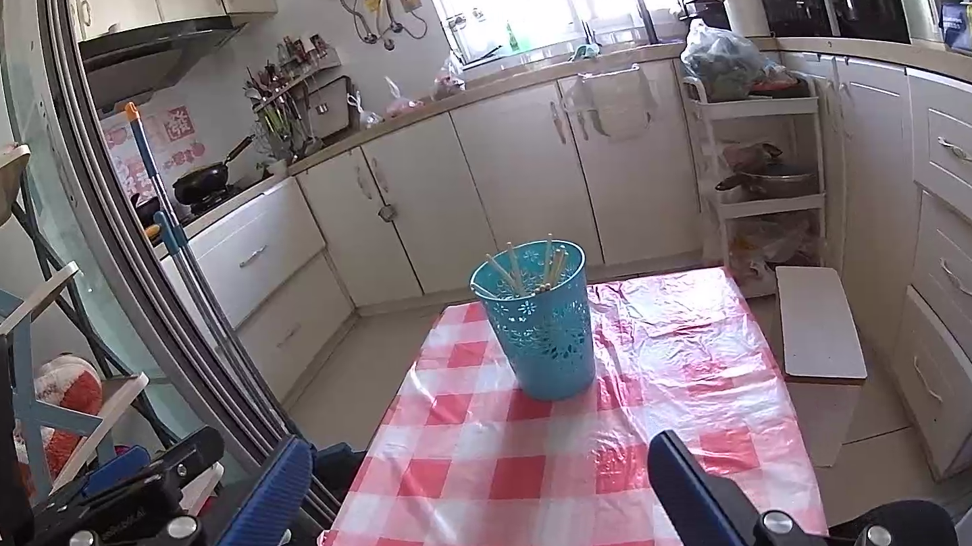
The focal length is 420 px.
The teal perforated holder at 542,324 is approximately 11.0 cm in width.
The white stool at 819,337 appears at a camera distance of 58.2 cm.
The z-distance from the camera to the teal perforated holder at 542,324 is 42.1 cm.
